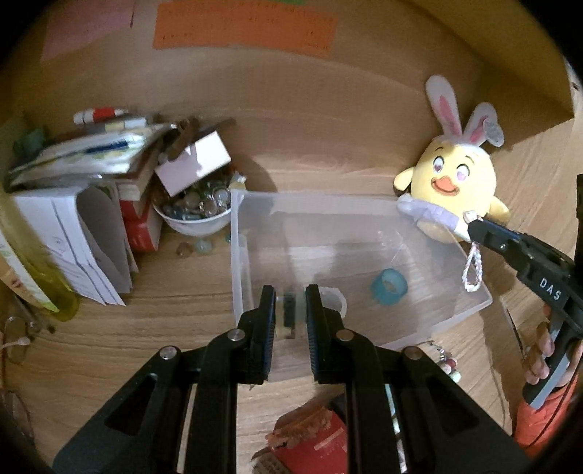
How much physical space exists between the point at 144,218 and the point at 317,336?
19.6cm

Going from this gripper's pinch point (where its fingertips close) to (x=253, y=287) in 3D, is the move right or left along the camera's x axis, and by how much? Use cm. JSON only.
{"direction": "left", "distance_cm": 3.8}

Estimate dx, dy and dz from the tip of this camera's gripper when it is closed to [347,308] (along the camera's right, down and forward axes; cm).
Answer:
(6.0, 4.3, 9.2)

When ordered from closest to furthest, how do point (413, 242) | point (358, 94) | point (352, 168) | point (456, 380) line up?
1. point (456, 380)
2. point (358, 94)
3. point (413, 242)
4. point (352, 168)

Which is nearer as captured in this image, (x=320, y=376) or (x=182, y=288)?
(x=320, y=376)

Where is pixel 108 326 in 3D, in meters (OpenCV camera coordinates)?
(-0.179, 0.089, 0.151)

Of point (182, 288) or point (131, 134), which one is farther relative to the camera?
point (182, 288)

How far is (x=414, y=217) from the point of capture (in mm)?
282

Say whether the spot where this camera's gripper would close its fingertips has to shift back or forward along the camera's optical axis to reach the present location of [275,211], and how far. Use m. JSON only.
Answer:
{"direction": "forward", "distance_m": 0.086}

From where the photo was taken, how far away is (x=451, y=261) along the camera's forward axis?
0.23 m

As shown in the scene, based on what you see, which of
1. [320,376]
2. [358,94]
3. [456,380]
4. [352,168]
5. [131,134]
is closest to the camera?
[320,376]

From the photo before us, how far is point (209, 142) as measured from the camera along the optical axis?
188mm

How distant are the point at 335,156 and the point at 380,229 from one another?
0.13 metres

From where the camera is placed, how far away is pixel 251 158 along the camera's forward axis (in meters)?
0.28

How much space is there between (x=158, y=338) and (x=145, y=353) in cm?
2.1

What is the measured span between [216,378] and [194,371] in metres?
0.02

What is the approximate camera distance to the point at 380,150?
328 mm

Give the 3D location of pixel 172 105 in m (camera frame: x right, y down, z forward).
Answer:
(-0.137, -0.150, 0.201)

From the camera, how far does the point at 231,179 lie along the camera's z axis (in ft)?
0.80

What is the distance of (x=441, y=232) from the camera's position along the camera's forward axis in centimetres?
24.7

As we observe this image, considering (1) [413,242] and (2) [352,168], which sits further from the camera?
(2) [352,168]

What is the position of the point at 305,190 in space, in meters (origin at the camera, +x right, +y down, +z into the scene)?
(0.023, -0.071, 0.348)

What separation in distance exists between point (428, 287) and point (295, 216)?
20.3 centimetres

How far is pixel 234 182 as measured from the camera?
239mm

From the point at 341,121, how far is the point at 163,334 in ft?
1.08

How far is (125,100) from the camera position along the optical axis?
0.17 m

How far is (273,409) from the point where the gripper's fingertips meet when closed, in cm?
10.7
